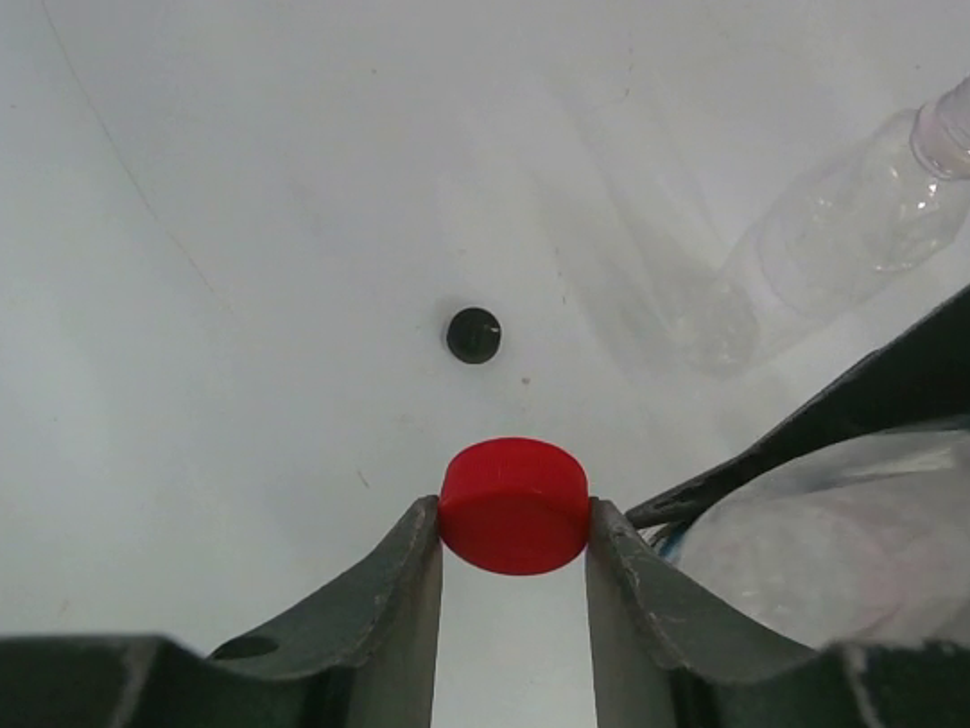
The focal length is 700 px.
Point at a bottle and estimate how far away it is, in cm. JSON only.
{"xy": [865, 217], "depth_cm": 27.5}
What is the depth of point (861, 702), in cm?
3.6
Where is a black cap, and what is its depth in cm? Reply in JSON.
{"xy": [474, 329], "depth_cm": 38.6}
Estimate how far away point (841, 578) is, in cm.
12.2
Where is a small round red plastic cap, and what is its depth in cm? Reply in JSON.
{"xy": [513, 495], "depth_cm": 13.3}
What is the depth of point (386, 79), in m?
0.430
